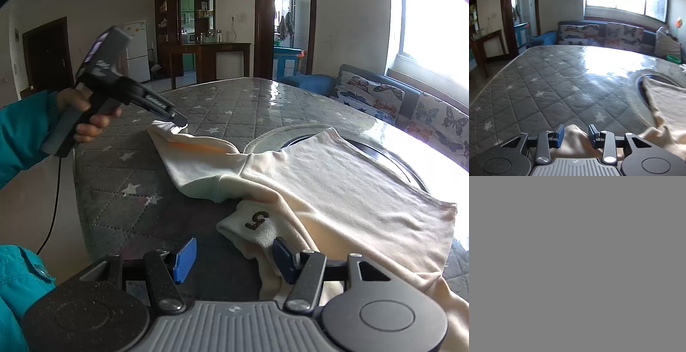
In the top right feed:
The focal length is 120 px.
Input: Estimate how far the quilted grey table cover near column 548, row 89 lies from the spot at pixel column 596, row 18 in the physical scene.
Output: Just about 2168 mm.
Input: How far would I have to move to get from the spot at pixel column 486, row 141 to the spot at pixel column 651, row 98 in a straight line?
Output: I'd say 390 mm.
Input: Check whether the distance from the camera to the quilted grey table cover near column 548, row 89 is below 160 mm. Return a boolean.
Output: false
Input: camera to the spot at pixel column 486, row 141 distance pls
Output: I'd estimate 159 mm.
